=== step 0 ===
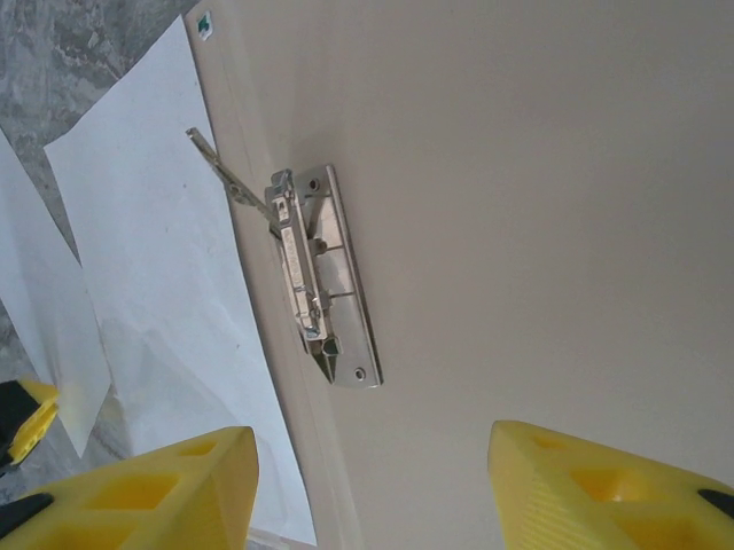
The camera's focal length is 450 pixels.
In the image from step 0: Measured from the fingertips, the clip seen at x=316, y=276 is 4.7 inches away.
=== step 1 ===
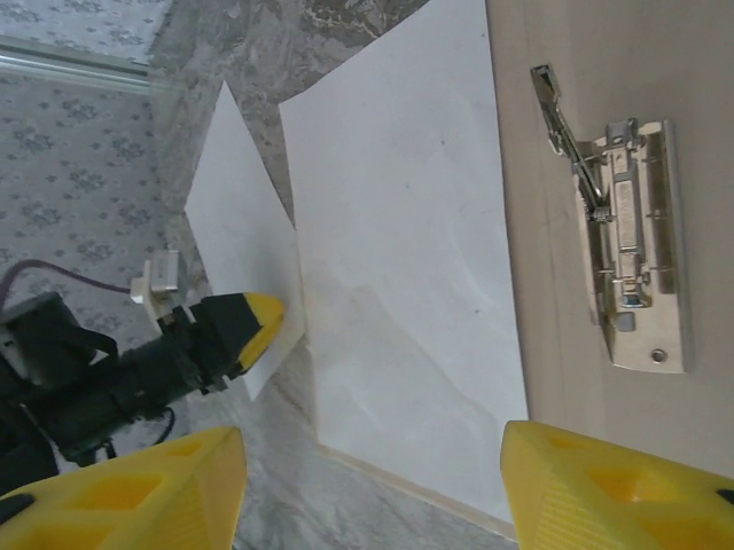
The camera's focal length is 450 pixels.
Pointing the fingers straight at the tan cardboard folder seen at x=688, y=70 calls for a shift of 4.7 inches right and 2.8 inches up.
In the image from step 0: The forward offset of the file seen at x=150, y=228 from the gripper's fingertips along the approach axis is 8.4 inches.
